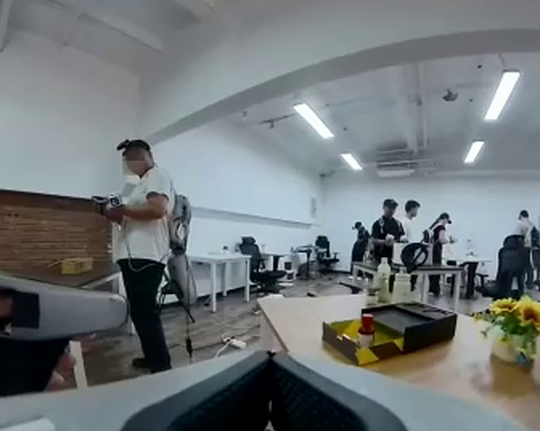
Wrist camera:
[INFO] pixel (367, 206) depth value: 20.4ft
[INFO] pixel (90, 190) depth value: 7.9ft
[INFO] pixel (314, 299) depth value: 3.8ft
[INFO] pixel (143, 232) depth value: 4.6ft
